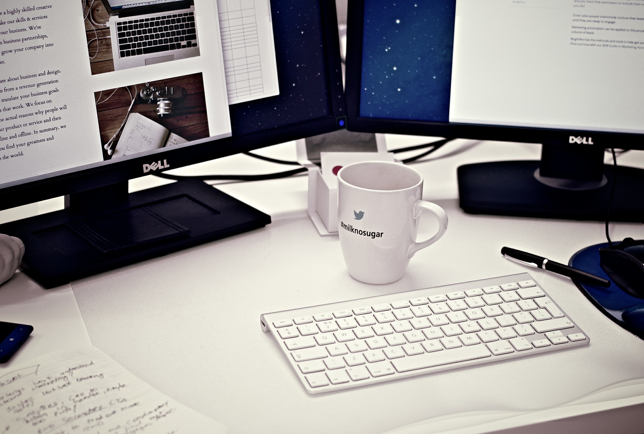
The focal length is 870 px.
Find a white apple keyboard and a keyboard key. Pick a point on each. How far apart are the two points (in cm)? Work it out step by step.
White apple keyboard: pixel (419, 332), depth ≈ 78.1 cm
Keyboard key: pixel (441, 358), depth ≈ 75.7 cm
Difference across the image ≈ 2.5 cm
Depth difference = 78.1 - 75.7 = 2.4 cm
Straight-line distance = sqrt(difference across the image^2 + depth difference^2) = sqrt(2.5^2 + 2.4^2) = 3.5 cm
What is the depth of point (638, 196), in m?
1.017
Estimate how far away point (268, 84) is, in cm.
95.4
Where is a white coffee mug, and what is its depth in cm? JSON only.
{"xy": [381, 219], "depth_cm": 82.7}
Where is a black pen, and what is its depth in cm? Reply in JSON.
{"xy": [552, 266], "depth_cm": 88.8}
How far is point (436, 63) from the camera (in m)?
0.984
